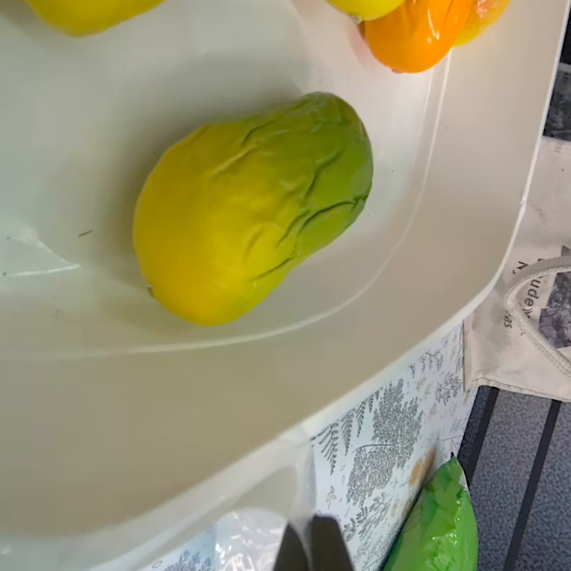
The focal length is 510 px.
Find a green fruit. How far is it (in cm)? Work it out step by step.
Pixel: (254, 192)
Opposite edges: (194, 132), (302, 260)
Apparent span = sqrt((302 - 194)^2 + (260 - 132)^2) = 167 px
Real span ≈ 5.3 cm
Distance = focal length * real span / apparent span = 510 * 5.3 / 167 = 16.2 cm
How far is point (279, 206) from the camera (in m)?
0.160
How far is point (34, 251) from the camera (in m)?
0.151
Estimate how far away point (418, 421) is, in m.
0.523
